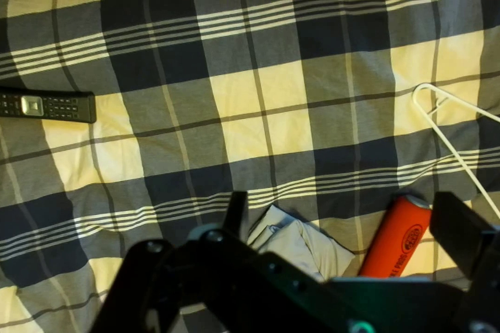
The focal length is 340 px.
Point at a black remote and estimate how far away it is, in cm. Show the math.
Position in the image: (4, 102)
Endpoints: (35, 118), (36, 91)
Size in the image = √((36 − 35)² + (118 − 91)²) = 27 px
Real size ≈ 4.7 cm
Depth = focal length × real size ÷ size in the image = 340 × 4.7 ÷ 27 = 59.2 cm
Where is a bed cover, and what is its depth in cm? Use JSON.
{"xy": [253, 90], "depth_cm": 59.0}
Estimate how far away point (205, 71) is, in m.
0.579
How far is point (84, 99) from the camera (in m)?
0.585
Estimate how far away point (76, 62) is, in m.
0.575
